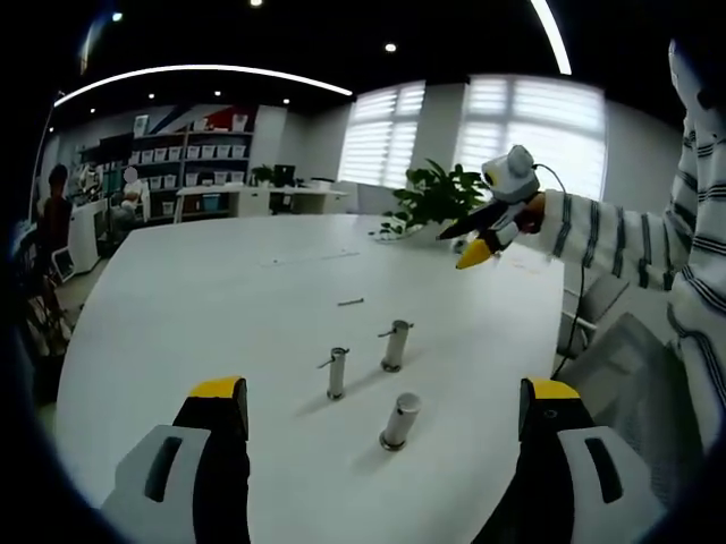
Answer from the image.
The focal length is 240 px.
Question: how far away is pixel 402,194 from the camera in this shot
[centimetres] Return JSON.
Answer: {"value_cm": 94.5}

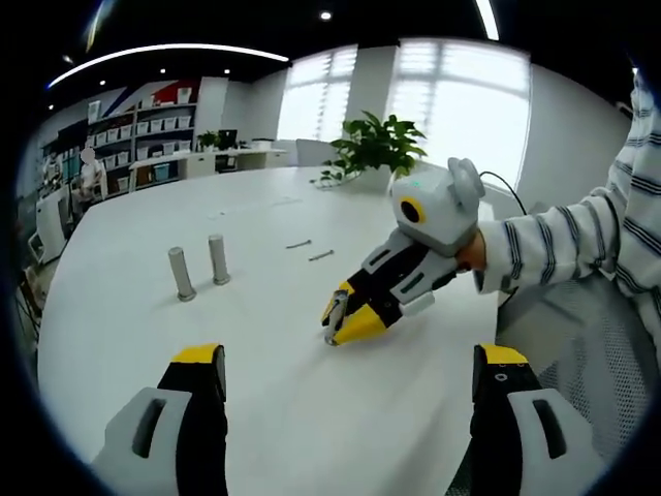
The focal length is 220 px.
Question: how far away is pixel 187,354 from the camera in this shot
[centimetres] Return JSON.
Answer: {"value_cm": 7.4}

